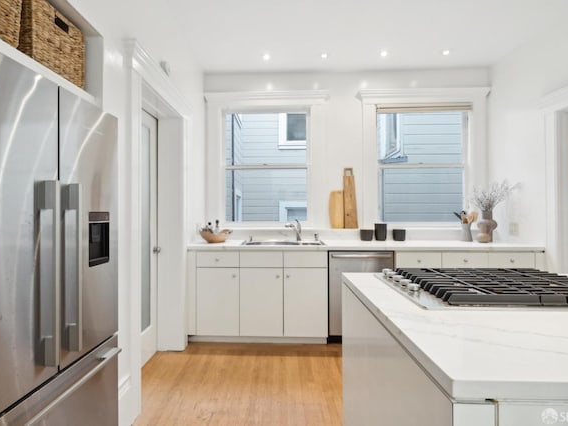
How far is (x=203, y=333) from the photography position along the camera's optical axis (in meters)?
3.19

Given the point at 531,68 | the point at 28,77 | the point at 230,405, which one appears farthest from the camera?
the point at 531,68

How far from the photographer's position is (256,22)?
9.37 ft

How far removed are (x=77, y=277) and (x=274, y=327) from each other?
215cm

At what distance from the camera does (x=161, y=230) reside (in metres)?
2.98

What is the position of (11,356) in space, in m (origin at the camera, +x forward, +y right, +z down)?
(0.97, -0.74, 0.39)

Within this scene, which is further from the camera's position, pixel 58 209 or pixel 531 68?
pixel 531 68

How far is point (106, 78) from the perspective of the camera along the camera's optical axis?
5.66 feet

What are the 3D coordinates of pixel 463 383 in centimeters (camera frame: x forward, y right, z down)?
(50, 26, 24)

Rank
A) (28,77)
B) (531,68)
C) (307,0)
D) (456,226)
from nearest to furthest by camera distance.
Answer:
(28,77)
(307,0)
(531,68)
(456,226)

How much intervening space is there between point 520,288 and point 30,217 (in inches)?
56.3

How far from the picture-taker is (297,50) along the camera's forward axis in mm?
3317

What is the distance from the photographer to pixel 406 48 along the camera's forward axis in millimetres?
3295

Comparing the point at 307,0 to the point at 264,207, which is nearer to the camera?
the point at 307,0

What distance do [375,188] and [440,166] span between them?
2.46 feet

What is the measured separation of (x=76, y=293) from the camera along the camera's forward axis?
1240 millimetres

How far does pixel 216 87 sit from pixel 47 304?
3.15 meters

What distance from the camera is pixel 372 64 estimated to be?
142 inches

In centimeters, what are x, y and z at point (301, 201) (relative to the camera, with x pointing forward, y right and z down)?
(387, 19, -13)

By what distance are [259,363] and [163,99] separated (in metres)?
2.10

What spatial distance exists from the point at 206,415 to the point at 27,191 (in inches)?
63.8

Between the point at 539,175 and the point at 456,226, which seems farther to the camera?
the point at 456,226

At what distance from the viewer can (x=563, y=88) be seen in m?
2.66
